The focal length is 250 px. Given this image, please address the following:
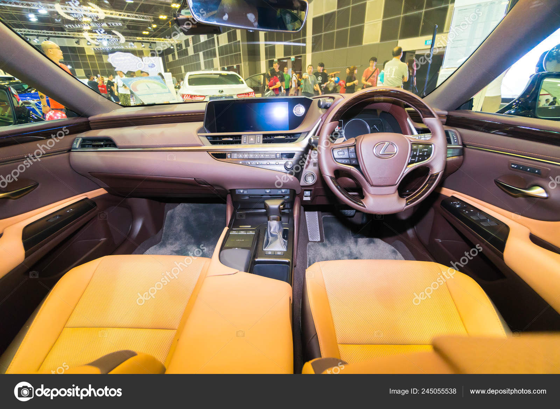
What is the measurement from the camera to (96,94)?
6.38 ft

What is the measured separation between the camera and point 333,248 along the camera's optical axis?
2295 mm

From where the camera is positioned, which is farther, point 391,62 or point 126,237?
point 391,62

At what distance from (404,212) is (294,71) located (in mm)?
7450

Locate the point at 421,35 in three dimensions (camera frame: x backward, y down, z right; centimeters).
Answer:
(-609, -412, 347)

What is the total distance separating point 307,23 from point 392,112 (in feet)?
25.8

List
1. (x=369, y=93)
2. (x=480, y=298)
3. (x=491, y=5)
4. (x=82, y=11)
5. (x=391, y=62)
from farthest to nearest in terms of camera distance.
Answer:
(x=82, y=11) > (x=391, y=62) > (x=491, y=5) > (x=369, y=93) > (x=480, y=298)

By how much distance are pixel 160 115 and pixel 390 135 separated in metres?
1.71

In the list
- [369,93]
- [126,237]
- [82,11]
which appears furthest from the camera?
[82,11]

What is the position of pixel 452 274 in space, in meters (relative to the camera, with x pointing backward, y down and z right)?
(-1.15, 0.32, 0.80)

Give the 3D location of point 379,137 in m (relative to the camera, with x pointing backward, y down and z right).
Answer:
(-1.30, -0.35, 0.52)

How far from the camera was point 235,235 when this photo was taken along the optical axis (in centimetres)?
159

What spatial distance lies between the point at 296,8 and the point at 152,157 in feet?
4.57

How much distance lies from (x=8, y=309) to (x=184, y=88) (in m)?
3.95

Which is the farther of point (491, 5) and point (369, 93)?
point (491, 5)

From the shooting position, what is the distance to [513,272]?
3.83 feet

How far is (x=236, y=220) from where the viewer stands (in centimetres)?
184

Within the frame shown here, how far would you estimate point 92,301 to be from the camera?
3.65 ft

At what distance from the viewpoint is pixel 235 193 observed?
1961 mm

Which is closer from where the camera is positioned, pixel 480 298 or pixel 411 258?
pixel 480 298

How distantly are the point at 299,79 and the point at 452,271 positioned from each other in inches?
261

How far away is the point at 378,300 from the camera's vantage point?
42.1 inches

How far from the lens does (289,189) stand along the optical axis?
6.28 feet
